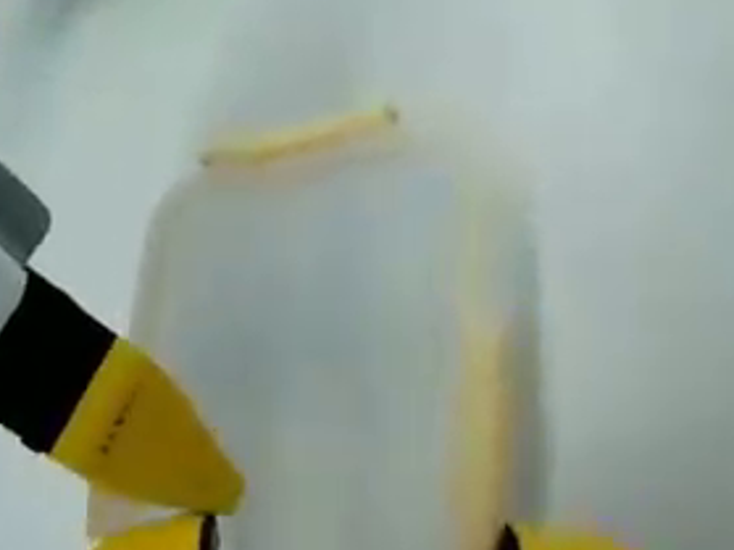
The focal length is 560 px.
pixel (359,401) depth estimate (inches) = 7.7
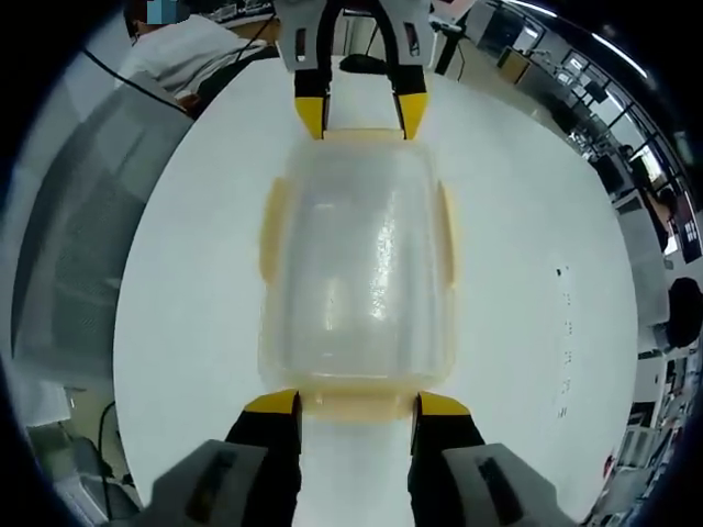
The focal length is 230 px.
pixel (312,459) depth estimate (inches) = 6.3
